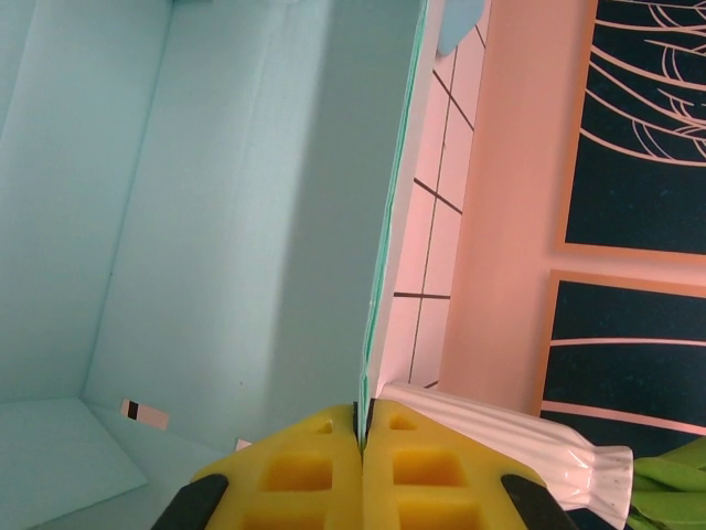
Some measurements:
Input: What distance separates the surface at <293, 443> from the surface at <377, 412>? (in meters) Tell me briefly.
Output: About 0.018 m.
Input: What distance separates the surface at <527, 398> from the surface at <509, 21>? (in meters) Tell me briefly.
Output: About 0.458 m.
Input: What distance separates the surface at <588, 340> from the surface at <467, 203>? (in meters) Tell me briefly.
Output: About 0.205 m.
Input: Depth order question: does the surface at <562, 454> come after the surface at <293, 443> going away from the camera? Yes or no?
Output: yes
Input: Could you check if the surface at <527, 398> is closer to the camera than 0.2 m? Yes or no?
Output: no
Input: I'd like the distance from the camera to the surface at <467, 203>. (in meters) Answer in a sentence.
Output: I'd say 0.526 m.
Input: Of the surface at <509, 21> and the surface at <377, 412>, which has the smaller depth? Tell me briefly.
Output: the surface at <377, 412>
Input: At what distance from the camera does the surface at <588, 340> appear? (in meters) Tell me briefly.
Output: Close to 0.478 m.
